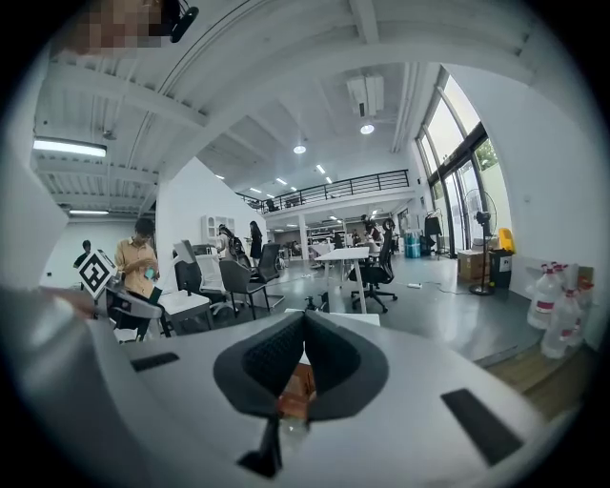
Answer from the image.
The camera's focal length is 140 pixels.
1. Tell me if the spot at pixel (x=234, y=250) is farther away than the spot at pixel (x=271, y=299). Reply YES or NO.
YES
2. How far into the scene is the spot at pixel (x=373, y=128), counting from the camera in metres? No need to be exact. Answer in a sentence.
Measured from the camera, the spot at pixel (x=373, y=128) is 4.0 m away.
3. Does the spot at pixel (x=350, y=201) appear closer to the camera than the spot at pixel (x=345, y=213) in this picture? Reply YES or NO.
YES
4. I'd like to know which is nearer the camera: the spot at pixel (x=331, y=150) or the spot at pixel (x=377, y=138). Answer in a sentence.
Looking at the spot at pixel (x=331, y=150) and the spot at pixel (x=377, y=138), the camera sits closer to the spot at pixel (x=377, y=138).
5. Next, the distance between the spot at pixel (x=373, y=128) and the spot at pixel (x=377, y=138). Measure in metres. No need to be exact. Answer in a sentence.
The distance of the spot at pixel (x=373, y=128) from the spot at pixel (x=377, y=138) is about 1.2 m.
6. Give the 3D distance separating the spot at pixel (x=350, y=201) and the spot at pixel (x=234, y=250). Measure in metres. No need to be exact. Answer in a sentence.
A straight line from the spot at pixel (x=350, y=201) to the spot at pixel (x=234, y=250) would be 4.8 m long.
